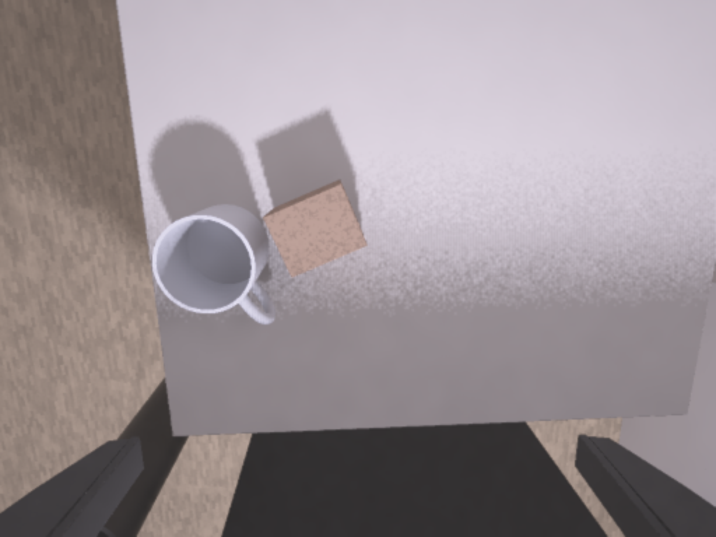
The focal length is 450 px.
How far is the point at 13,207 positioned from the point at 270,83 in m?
1.22

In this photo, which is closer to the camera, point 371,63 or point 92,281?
point 371,63

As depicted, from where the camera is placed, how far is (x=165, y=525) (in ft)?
5.01

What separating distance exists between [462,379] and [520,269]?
133 mm

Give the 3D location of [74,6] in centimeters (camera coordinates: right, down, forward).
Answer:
(-71.8, -66.5, 113.9)

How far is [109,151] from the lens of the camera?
4.028 feet

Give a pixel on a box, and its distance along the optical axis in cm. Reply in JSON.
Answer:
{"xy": [315, 228], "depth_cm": 36.7}

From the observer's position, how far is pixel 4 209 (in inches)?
49.25

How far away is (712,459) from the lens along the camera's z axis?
1146 millimetres

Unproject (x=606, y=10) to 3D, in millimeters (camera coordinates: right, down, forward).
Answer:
(221, -230, 401)

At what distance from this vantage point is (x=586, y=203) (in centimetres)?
44.2

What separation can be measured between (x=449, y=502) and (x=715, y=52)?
2.324 ft

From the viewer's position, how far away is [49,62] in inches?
45.96

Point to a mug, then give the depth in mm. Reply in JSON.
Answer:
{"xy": [214, 262], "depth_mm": 434}

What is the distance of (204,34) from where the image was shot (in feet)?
1.28

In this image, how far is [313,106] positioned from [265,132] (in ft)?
0.17

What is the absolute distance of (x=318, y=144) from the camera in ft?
1.37

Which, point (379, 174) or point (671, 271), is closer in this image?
point (379, 174)

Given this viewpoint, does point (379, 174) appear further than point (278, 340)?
No
